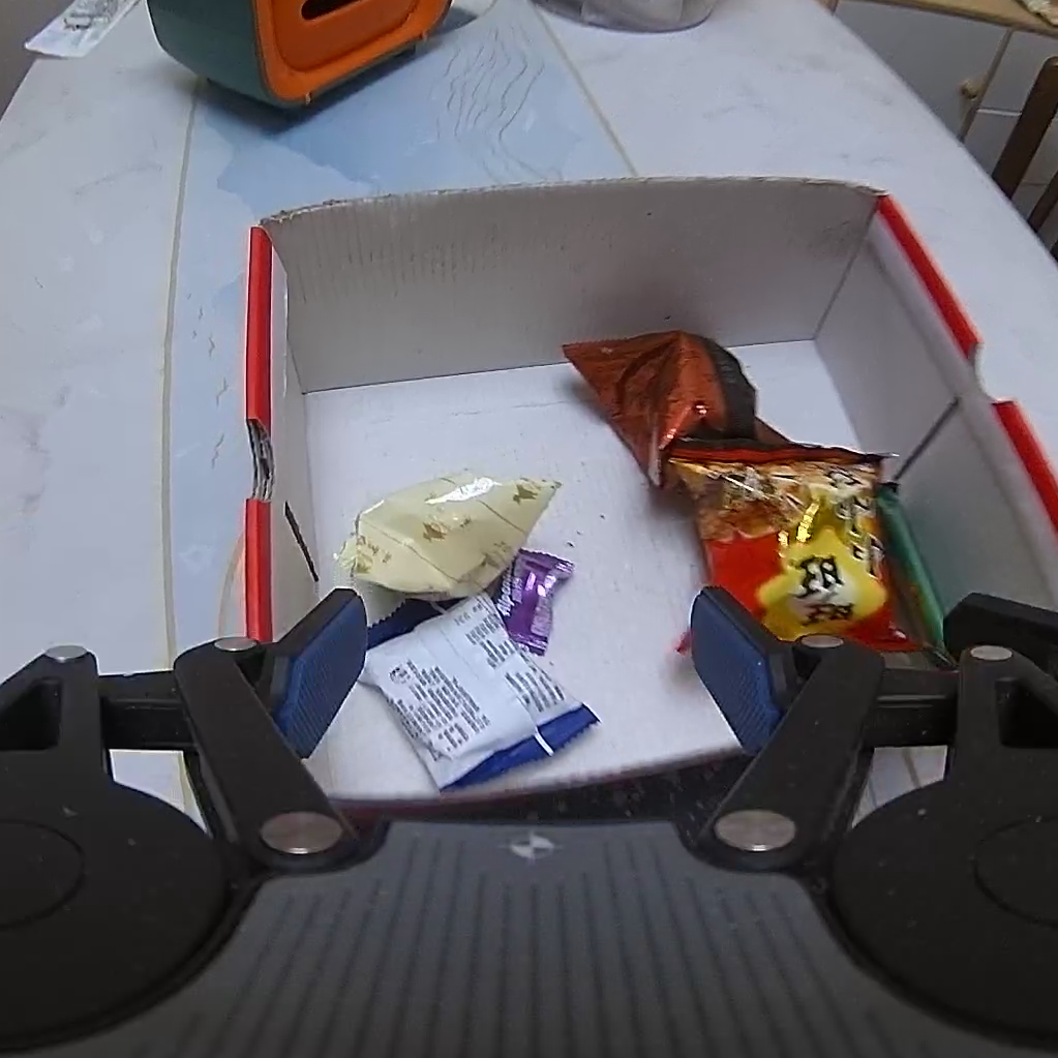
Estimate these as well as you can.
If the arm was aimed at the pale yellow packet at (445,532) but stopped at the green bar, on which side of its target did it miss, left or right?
Right
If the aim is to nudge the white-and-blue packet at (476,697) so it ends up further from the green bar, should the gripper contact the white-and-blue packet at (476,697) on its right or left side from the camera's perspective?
Right
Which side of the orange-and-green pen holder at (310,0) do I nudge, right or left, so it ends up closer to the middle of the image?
Left
